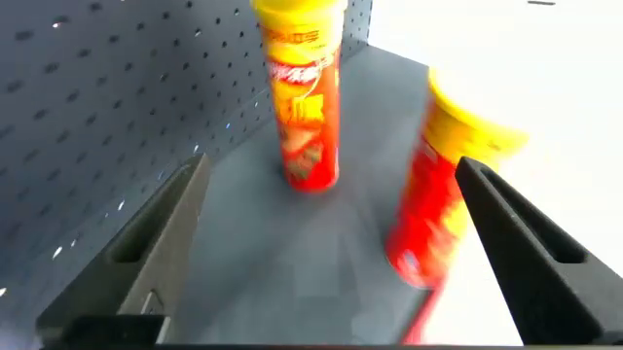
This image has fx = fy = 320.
From where the picture was taken, point [25, 302] is about 12.3 inches away.
The z-distance from the camera to point [35, 192] is 10.9 inches.
distance from point [576, 259] to point [35, 192] is roughly 14.3 inches
The Euclidean distance from point [25, 302] to point [294, 270] measures 10.4 inches.
Looking at point [576, 259] and point [50, 184], what sits nearer the lens is point [576, 259].
